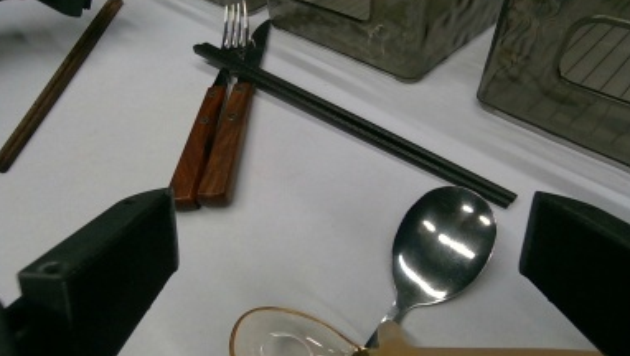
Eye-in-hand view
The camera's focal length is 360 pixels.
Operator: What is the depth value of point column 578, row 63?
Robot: 8.8 inches
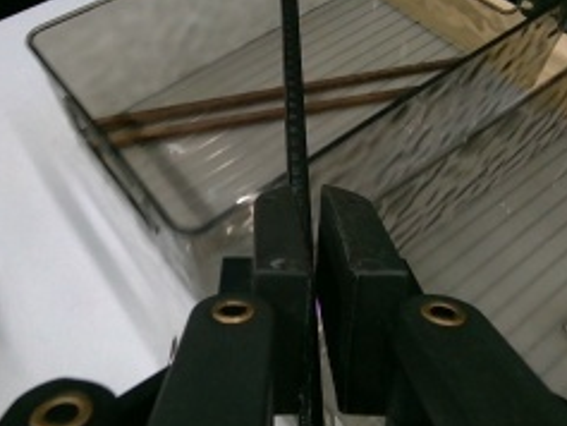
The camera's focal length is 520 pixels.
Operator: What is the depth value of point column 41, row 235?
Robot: 10.9 inches
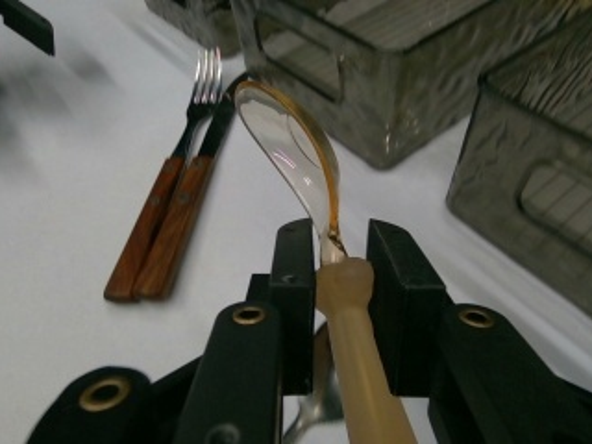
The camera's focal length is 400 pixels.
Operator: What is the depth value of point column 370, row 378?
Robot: 2.8 inches
